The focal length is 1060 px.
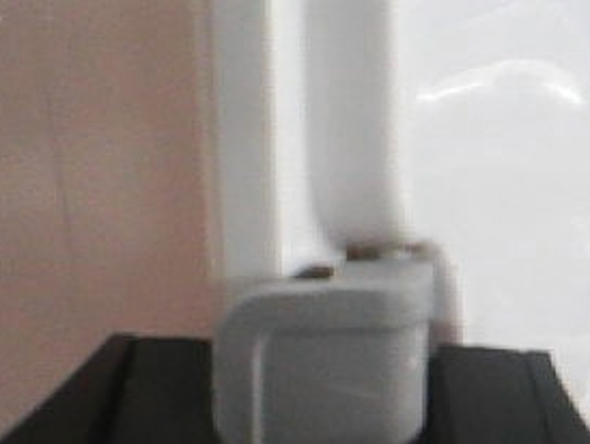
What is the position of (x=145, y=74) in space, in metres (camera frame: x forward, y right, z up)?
(0.115, -0.016, 0.016)

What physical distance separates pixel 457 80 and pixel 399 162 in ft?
0.041

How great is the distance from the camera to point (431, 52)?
11.5 cm

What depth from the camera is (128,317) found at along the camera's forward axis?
12.5 centimetres

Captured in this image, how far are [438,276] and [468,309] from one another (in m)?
0.015

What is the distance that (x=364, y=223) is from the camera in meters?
0.111

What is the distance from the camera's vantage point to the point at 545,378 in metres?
0.102

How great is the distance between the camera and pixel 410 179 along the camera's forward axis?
0.112m

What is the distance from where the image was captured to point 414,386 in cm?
9.8

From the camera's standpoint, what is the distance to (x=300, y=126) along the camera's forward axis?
4.29 inches

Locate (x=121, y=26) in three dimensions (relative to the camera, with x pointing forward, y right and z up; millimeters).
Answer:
(115, -19, 21)

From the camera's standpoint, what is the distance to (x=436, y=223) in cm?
11.6

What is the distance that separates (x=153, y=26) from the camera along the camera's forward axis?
11.3 centimetres

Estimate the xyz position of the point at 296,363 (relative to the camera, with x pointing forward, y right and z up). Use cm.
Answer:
(9.8, 0.0, -1.3)

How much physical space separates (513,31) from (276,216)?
0.040 m

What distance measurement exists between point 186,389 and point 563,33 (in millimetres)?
72

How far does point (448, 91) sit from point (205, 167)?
0.028m
